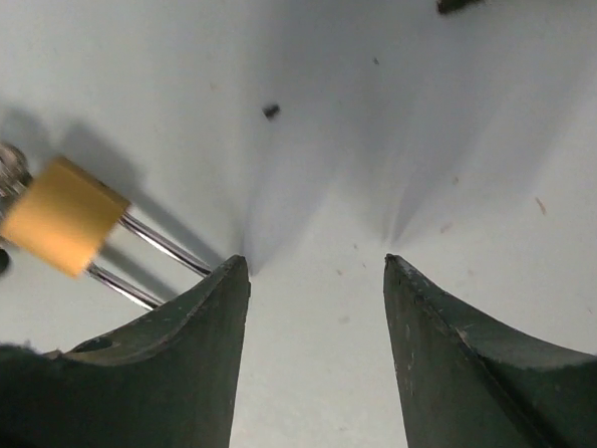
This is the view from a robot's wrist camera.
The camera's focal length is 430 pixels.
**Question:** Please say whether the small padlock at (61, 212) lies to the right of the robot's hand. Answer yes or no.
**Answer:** No

